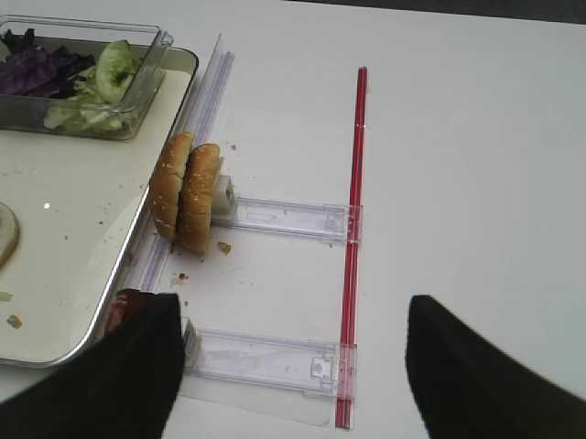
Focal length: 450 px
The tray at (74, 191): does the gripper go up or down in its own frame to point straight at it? Down
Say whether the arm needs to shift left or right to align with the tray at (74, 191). Left
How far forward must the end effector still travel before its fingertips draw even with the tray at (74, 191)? 29.8 centimeters
